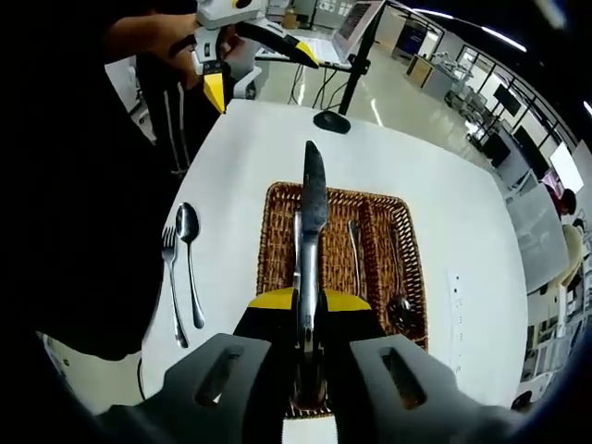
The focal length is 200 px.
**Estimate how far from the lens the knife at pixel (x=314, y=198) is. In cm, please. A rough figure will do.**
around 15 cm

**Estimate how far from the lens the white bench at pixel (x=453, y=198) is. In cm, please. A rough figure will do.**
around 46 cm

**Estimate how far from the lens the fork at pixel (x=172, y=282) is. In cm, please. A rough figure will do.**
around 23 cm

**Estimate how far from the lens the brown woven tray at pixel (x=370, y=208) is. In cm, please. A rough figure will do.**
around 31 cm

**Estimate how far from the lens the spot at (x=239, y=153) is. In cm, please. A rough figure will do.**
around 39 cm

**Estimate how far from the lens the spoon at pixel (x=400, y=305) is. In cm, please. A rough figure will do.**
around 27 cm

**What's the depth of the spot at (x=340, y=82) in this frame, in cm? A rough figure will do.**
around 268 cm

